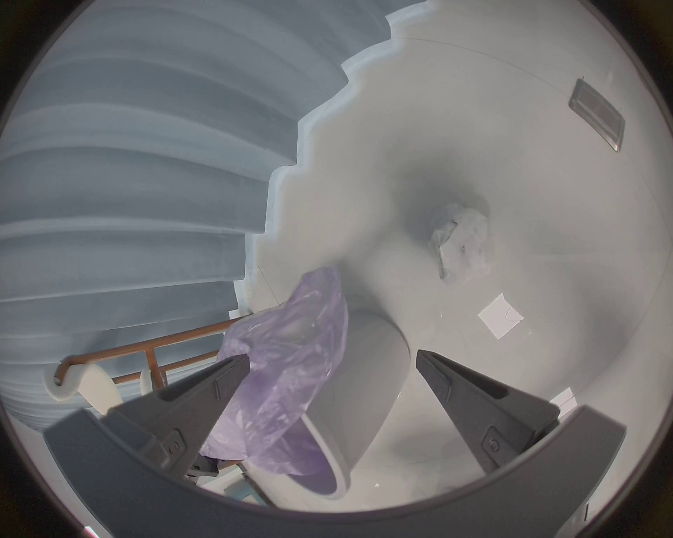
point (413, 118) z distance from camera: 25 cm
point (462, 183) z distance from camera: 22 cm
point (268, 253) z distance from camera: 53 cm
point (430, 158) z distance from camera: 25 cm
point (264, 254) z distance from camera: 55 cm
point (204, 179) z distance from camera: 34 cm
